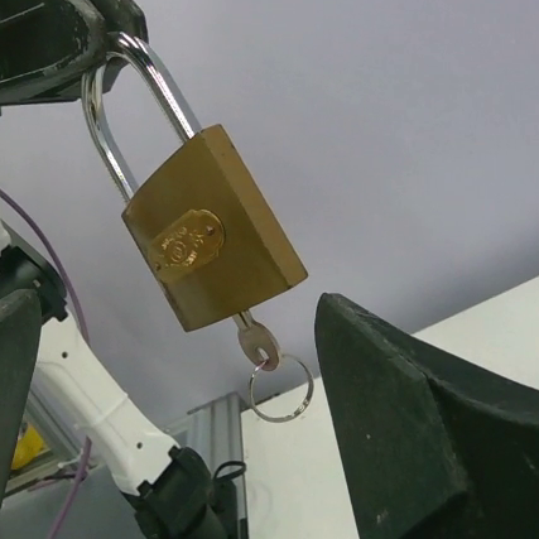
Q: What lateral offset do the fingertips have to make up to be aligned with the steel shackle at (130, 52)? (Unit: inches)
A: 0.6 inches to the left.
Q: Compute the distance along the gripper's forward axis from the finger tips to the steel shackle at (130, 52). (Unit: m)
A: Approximately 0.073 metres.
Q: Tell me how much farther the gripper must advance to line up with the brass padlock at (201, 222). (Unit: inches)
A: Approximately 0.9 inches.
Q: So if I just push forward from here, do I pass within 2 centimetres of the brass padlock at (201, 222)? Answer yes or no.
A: Yes.
